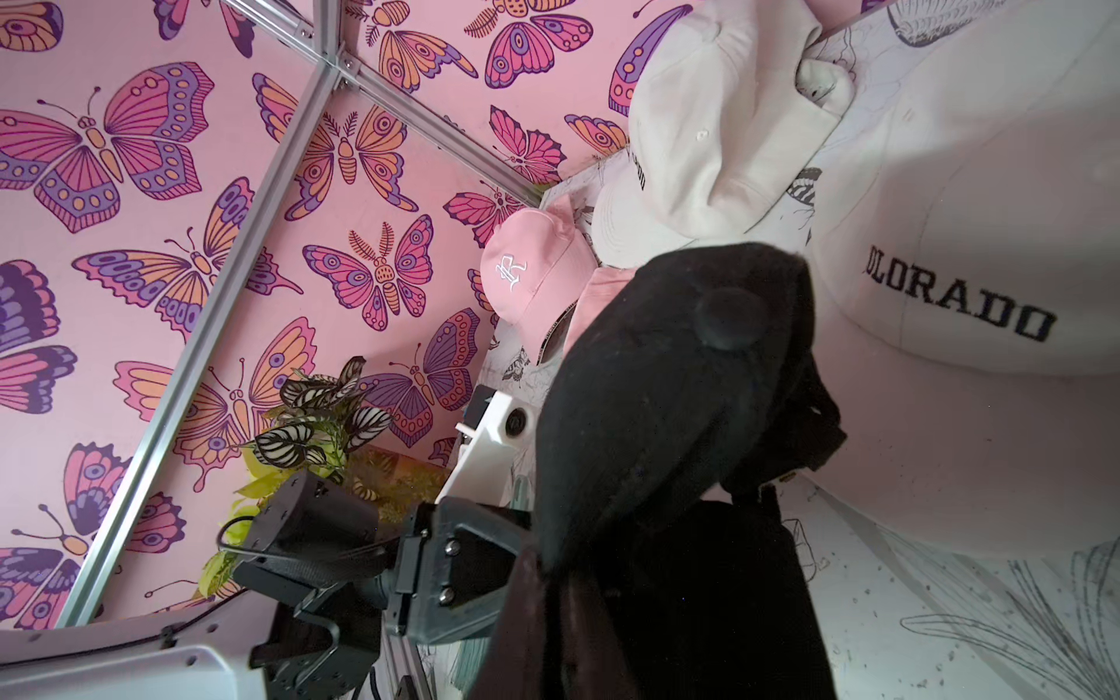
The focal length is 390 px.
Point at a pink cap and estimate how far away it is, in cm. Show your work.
Location: (538, 258)
Edges: (503, 318), (571, 206)
Span in pixels = sqrt((571 - 503)**2 + (318 - 206)**2) = 131 px
Actual span ~ 17.7 cm
Depth = focal length * actual span / span in pixels = 390 * 17.7 / 131 = 52.7 cm
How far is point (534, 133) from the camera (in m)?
0.650
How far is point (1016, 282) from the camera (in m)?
0.143
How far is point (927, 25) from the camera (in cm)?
26.4
